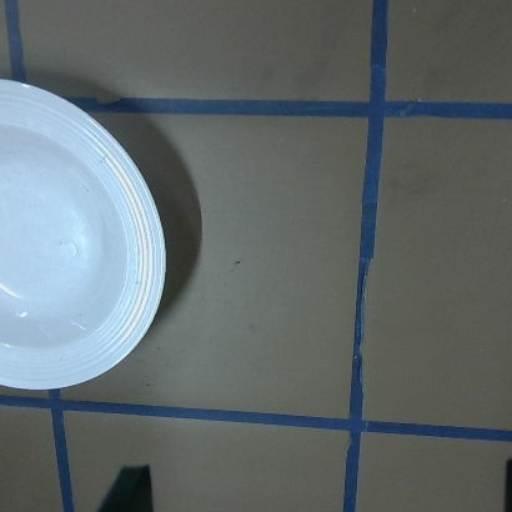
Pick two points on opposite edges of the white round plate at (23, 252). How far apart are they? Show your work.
Real size ≈ 22.3 cm
Edges: (22, 84), (22, 387)
Size in the image = 387 - 84 = 303 px
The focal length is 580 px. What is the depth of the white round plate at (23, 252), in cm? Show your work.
Distance = focal length · real size / size in the image = 580 · 22.3 / 303 = 42.7 cm
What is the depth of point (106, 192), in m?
0.391
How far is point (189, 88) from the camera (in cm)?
39.2
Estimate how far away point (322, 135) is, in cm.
39.2
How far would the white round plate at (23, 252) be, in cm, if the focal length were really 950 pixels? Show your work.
Distance = focal length · real size / size in the image = 950 · 22.3 / 303 = 69.9 cm
